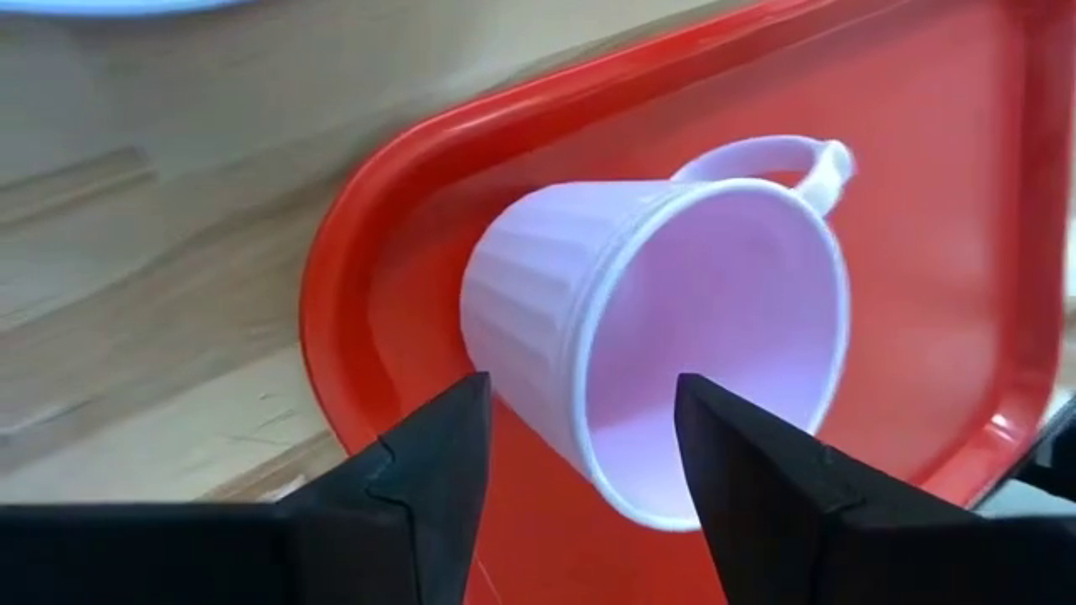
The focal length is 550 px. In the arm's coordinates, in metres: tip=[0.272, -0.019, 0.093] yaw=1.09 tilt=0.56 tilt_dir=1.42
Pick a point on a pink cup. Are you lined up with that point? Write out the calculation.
Pink cup: pixel (644, 279)
Spot straight below the gripper: (564, 387)
Gap right in the picture ~ 0.059 m
Gap up in the picture ~ 0.015 m
Picture right, in the arm's axes = (cos(yaw), sin(yaw)) = (cos(1.09), sin(1.09)) = (0.462, 0.887)
Picture up, in the arm's axes = (-sin(yaw), cos(yaw)) = (-0.887, 0.462)
Move = gap right * picture right + gap up * picture up = 0.059 * (0.462, 0.887) + 0.015 * (-0.887, 0.462) = (0.014, 0.059) m
Target = tip + move = (0.272, -0.019) + (0.014, 0.059) = (0.286, 0.040) m
Distance to move = sqrt(0.014**2 + 0.059**2) = 0.061 m
Lined up (within 0.02 m)? 0.061 >= 0.02, so no
